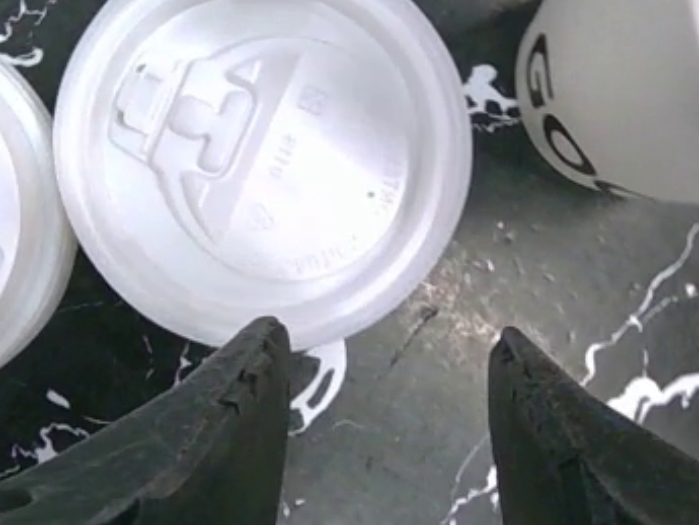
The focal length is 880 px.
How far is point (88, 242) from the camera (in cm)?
19.0
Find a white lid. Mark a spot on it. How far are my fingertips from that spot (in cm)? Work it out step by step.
Where the fingertips would meet: pixel (383, 346), depth ≈ 14.9 cm
White lid: pixel (266, 140), depth ≈ 19.9 cm
Ahead = object depth - fingertip depth = 19.9 - 14.9 = 5.0 cm
Right of the fingertips ≈ -2.7 cm
Down from the fingertips ≈ -4.0 cm
Straight-line distance = √(ahead² + right² + down²) = √(5.0² + (-2.7)² + (-4.0)²) = 6.9 cm
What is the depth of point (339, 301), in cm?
20.5
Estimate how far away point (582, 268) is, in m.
0.25
